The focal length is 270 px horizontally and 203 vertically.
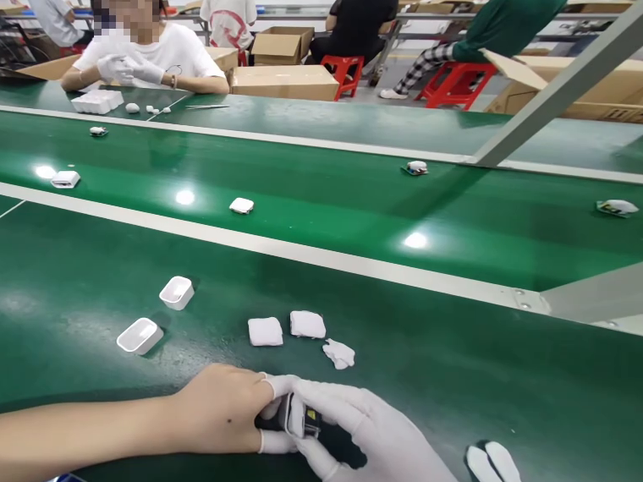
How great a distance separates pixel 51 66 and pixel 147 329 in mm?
1929

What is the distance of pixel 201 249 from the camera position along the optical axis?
39.9 cm

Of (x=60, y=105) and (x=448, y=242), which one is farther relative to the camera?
(x=60, y=105)

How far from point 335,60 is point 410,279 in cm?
280.5

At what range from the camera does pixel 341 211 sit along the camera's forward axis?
21.30 inches

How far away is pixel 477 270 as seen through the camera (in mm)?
525

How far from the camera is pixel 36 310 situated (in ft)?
0.862

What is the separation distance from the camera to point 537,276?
555 mm

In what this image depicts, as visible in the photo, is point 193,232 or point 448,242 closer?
point 193,232

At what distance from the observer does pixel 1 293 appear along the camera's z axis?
10.17 inches

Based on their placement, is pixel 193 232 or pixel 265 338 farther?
pixel 193 232

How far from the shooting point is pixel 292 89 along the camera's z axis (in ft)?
4.028

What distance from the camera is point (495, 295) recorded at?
1.611 ft

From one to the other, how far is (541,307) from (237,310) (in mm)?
400

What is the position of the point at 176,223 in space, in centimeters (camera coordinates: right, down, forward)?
(-24.7, -3.7, 42.2)

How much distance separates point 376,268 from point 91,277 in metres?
0.428

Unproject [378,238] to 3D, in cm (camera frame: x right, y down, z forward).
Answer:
(8.4, -0.7, 51.8)

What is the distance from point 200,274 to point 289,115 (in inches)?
28.26

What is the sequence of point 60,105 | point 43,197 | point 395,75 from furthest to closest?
1. point 395,75
2. point 60,105
3. point 43,197

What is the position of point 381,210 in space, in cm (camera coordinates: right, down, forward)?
(10.1, -7.7, 57.2)

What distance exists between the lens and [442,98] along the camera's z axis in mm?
2661

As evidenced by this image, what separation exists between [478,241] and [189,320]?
49.6 cm

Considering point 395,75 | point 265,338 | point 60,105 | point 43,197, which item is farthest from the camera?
point 395,75
